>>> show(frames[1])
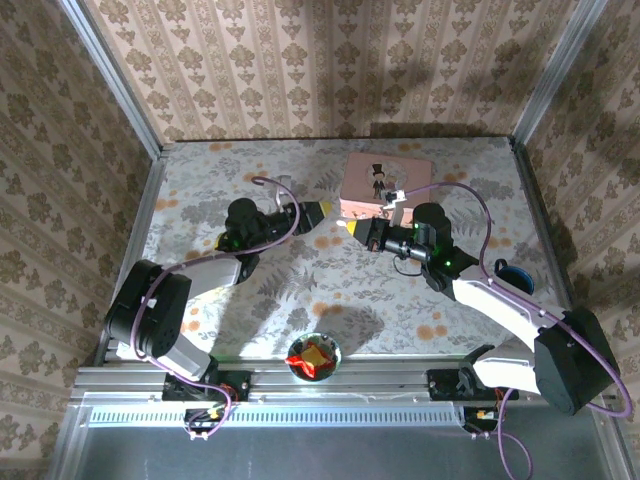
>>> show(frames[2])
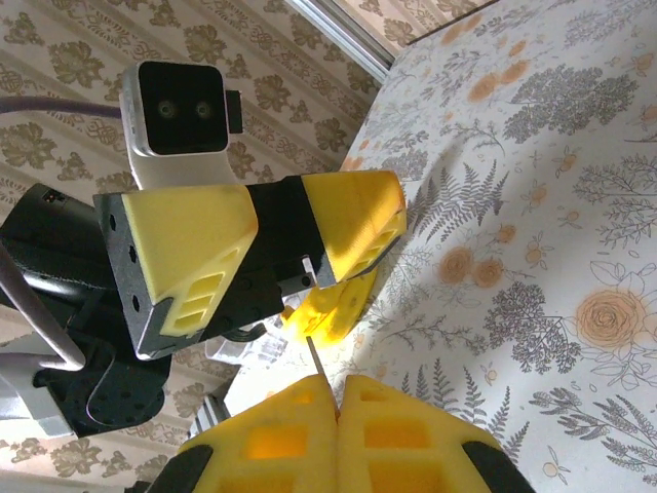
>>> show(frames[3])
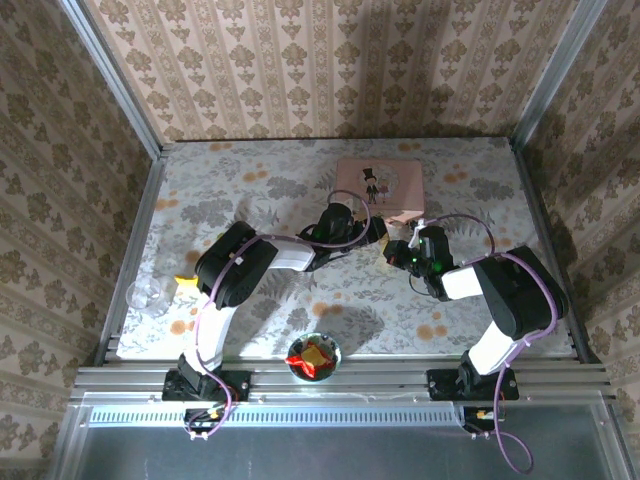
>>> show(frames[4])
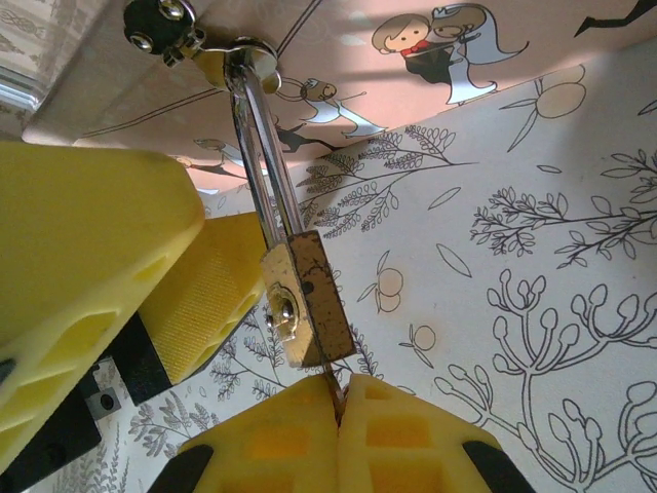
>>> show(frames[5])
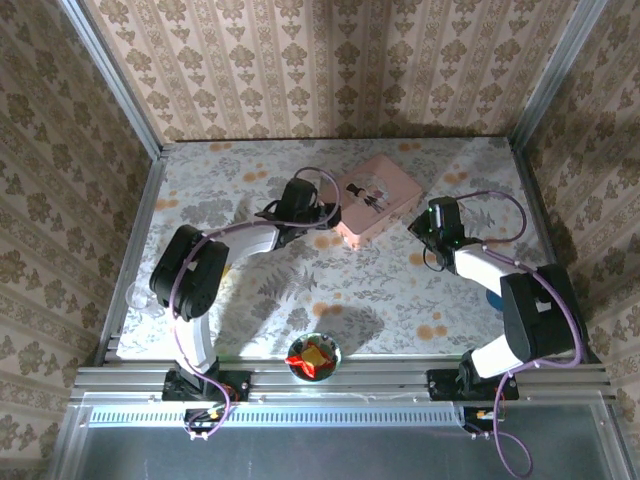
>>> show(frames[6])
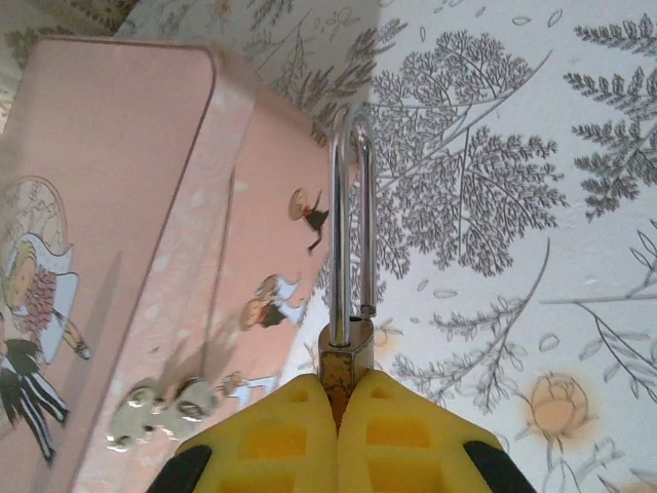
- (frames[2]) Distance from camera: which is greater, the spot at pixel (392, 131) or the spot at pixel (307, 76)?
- The farther one is the spot at pixel (307, 76).
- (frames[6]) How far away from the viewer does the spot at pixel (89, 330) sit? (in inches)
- That's 5.1 in.
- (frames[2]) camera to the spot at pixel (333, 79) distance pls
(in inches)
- The spot at pixel (333, 79) sits about 30.9 in away.
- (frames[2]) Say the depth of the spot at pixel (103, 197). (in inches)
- Maybe 5.3 in.
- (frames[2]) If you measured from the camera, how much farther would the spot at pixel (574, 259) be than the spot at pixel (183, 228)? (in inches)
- That's about 7.3 in.
